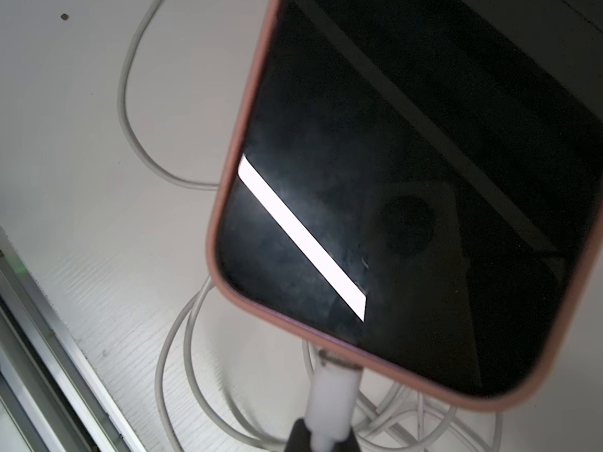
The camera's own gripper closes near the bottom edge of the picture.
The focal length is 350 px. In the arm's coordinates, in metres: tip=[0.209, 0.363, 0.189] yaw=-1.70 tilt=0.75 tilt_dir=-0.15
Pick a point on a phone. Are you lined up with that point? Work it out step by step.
Phone: at (436, 149)
Spot straight below the gripper: (321, 381)
Error right in the picture ≈ 0.022 m
Error up in the picture ≈ 0.060 m
Picture right, in the arm's axes = (cos(yaw), sin(yaw)) = (cos(-1.70), sin(-1.70)) = (-0.129, -0.992)
Picture up, in the arm's axes = (-sin(yaw), cos(yaw)) = (0.992, -0.129)
Move = error right × picture right + error up × picture up = 0.022 × (-0.129, -0.992) + 0.060 × (0.992, -0.129) = (0.057, -0.030) m
New position = tip + move = (0.209, 0.363) + (0.057, -0.030) = (0.266, 0.333) m
Distance to move = √(0.057² + (-0.030)²) = 0.064 m
Lined up (within 0.02 m)? 0.064 ≥ 0.02, so no
